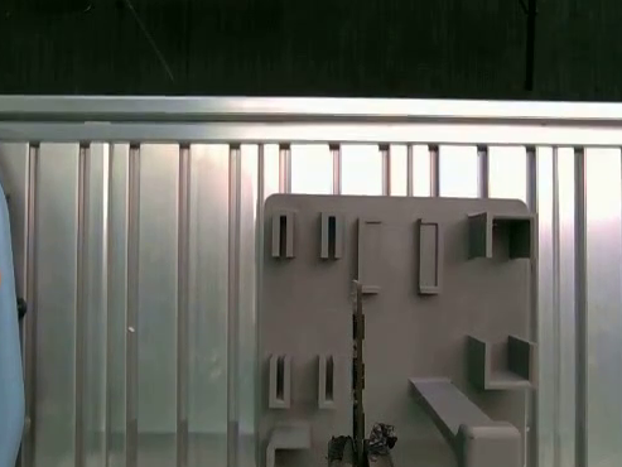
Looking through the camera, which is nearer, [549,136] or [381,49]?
[549,136]

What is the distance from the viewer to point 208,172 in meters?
0.400

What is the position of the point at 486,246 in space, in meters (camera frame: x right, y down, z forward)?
(0.125, 0.009, 0.352)

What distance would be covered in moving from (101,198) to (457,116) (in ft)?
0.955

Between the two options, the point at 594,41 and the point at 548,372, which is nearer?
the point at 548,372

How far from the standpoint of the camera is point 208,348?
39.2 centimetres

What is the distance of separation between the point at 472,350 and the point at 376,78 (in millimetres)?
973

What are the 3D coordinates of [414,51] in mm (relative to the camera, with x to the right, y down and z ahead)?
(256, -449, 1231)

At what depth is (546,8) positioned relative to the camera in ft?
4.082

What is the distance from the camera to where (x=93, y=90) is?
123.8 cm

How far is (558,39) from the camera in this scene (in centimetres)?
123.7

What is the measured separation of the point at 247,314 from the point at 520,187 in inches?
9.48

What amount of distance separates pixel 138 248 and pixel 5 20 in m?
1.170

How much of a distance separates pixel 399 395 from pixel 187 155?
0.253 m

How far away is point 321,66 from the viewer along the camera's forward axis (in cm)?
123.0

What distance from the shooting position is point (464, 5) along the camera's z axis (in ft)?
4.066

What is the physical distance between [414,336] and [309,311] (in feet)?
0.276

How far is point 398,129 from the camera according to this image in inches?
15.81

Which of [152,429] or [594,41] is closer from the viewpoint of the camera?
[152,429]

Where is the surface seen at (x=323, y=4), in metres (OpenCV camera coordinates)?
(0.032, -0.564, 1.240)

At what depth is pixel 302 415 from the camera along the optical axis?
0.384 metres
